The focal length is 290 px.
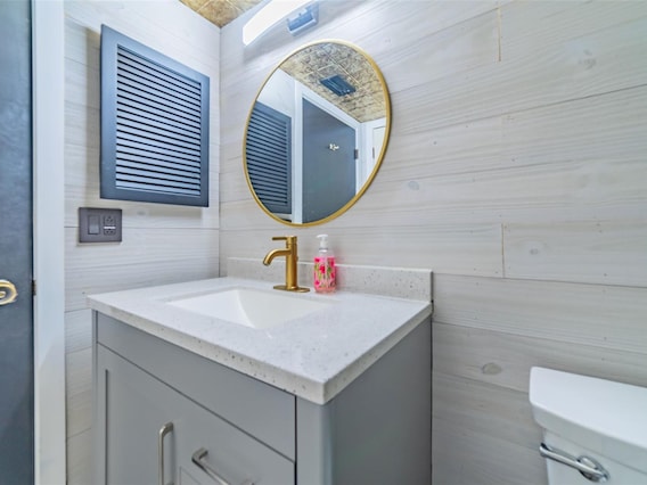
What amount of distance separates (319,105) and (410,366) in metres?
0.87

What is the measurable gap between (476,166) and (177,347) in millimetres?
797

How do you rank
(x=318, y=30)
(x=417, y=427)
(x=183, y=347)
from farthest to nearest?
1. (x=318, y=30)
2. (x=417, y=427)
3. (x=183, y=347)

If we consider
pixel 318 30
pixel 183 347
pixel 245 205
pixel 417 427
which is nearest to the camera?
pixel 183 347

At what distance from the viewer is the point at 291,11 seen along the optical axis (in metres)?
1.02

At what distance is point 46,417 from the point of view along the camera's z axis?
86 centimetres

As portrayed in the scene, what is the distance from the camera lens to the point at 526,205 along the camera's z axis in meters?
0.66

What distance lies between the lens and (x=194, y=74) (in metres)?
1.17

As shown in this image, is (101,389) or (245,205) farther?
(245,205)

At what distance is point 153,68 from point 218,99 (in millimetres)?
313

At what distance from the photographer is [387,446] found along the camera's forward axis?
21.8 inches

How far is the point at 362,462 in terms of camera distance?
0.47 metres

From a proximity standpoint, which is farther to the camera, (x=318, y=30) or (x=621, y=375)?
(x=318, y=30)

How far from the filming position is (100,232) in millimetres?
970

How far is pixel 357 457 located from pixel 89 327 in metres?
0.95

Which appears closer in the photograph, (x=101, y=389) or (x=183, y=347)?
(x=183, y=347)

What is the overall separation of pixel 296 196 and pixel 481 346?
0.74 meters

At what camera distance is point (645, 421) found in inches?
17.4

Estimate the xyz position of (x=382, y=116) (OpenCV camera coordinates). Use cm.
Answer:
(18, -37, 86)

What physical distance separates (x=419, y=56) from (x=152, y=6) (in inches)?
40.6

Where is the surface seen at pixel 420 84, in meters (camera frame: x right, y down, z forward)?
(0.27, -0.44, 0.80)

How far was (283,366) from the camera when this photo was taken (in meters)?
0.41

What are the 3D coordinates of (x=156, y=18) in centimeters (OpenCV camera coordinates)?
(-63, -85, 112)
